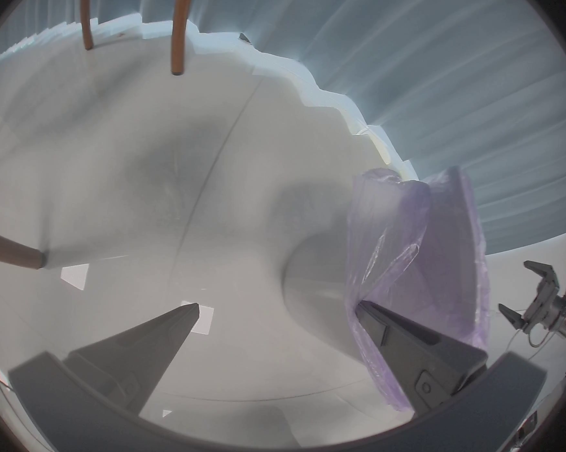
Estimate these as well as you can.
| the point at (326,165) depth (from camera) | 37.3cm |
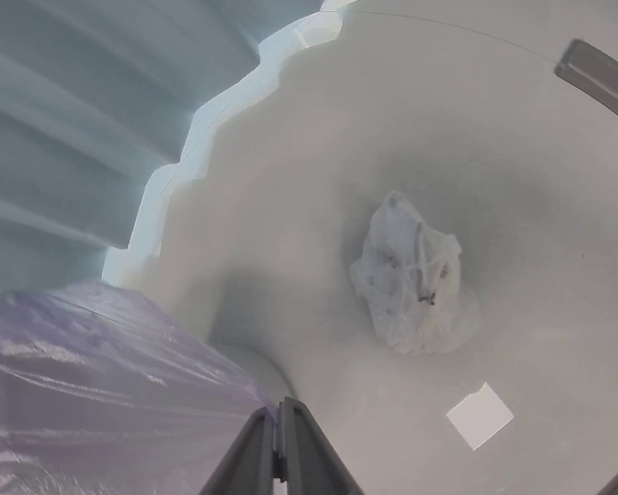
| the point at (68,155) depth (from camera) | 33.0cm |
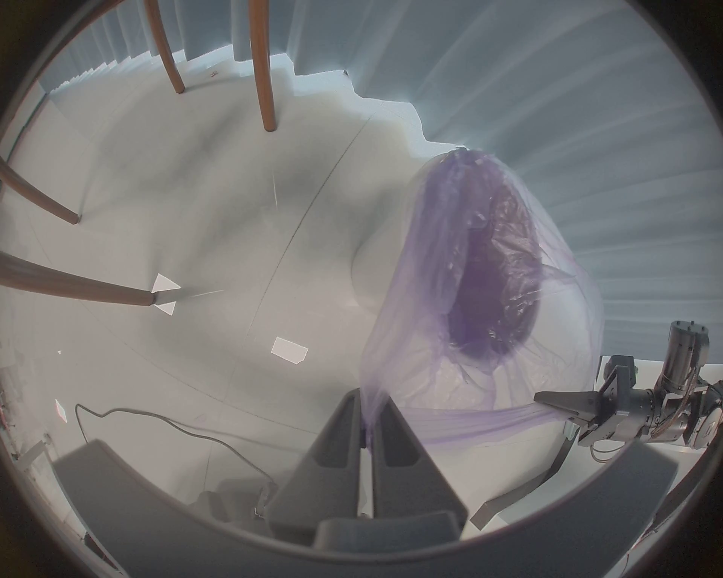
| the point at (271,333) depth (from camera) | 32.7cm |
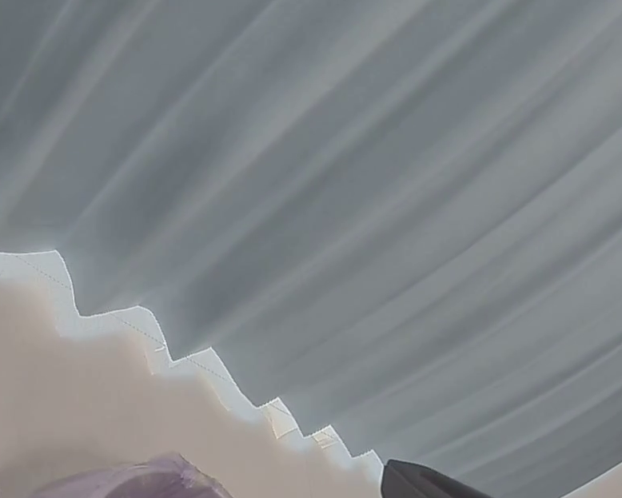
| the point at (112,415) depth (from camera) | 57.7cm |
